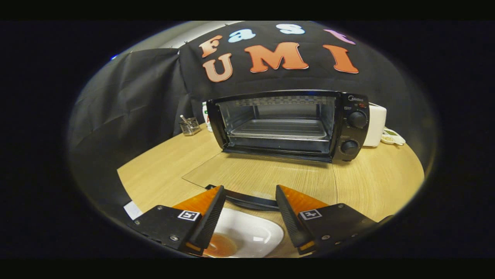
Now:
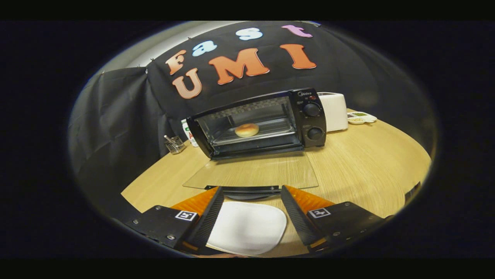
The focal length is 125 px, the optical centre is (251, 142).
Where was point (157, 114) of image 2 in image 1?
[180, 92]
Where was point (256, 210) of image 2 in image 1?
[256, 225]
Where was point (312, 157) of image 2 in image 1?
[335, 171]
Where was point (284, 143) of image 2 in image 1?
[310, 149]
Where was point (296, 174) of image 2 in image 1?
[314, 188]
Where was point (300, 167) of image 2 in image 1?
[320, 180]
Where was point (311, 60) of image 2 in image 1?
[354, 65]
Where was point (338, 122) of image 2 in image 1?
[373, 138]
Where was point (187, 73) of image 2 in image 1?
[220, 57]
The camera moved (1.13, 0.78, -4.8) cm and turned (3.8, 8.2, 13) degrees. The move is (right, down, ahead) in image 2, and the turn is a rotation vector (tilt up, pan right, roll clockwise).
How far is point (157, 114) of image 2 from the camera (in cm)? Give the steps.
Match in image 1: (180, 92)
Lens distortion: too large to triangulate
Depth by eye ≈ 85.7 cm
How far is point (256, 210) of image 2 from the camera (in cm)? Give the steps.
Match in image 1: (256, 225)
Lens distortion: too large to triangulate
Depth by eye ≈ 17.4 cm
